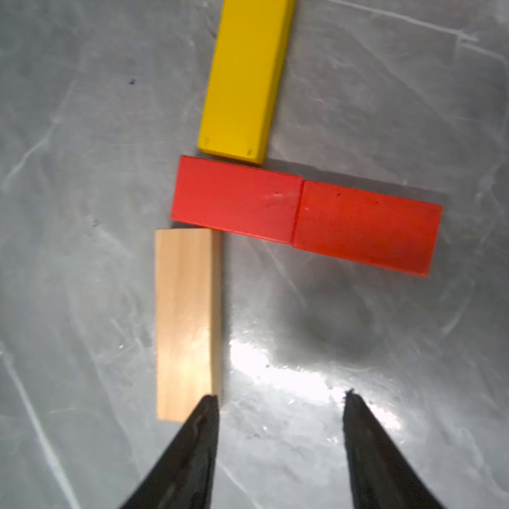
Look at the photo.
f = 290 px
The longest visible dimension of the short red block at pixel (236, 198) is 5.8 centimetres.
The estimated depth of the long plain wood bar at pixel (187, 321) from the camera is 13.8 centimetres.
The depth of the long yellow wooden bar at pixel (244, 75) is 12.9 centimetres.
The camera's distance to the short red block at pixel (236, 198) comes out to 13.1 centimetres.
